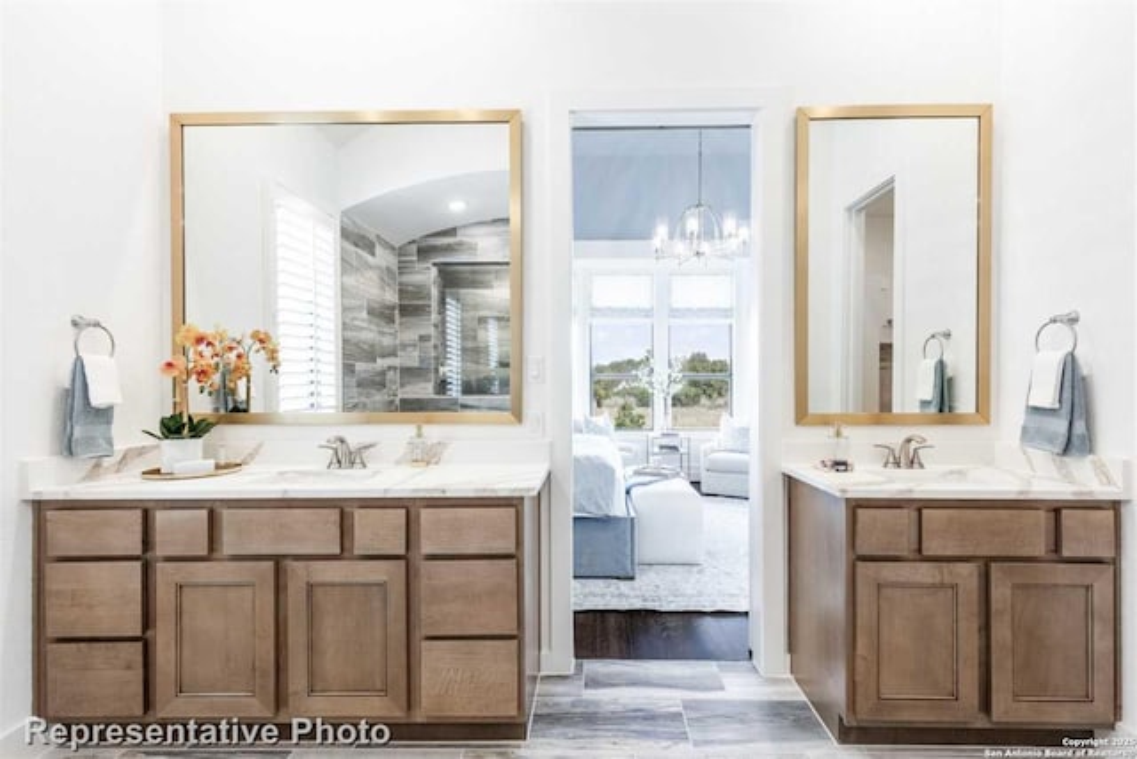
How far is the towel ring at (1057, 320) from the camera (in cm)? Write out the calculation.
Edges: (1034, 335), (1078, 335)
Physical span ≈ 15.3 cm
Apparent span = 1078 - 1034 = 44 px
Focal length ≈ 710 px
Distance from the camera = focal length * physical span / apparent span = 710 * 15.3 / 44 = 246.9 cm
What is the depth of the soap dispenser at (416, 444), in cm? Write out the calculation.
Edges: (418, 424), (417, 463)
Physical span ≈ 16.2 cm
Apparent span = sqrt((418 - 417)^2 + (463 - 424)^2) = 39 px
Distance from the camera = focal length * physical span / apparent span = 710 * 16.2 / 39 = 294.9 cm
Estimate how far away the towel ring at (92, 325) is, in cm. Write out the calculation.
Edges: (73, 341), (115, 341)
Physical span ≈ 15.1 cm
Apparent span = 115 - 73 = 42 px
Distance from the camera = focal length * physical span / apparent span = 710 * 15.1 / 42 = 255.3 cm
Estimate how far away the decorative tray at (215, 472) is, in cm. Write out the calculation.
Edges: (140, 476), (243, 467)
Physical span ≈ 39.5 cm
Apparent span = sqrt((243 - 140)^2 + (476 - 467)^2) = 103 px
Distance from the camera = focal length * physical span / apparent span = 710 * 39.5 / 103 = 272.3 cm
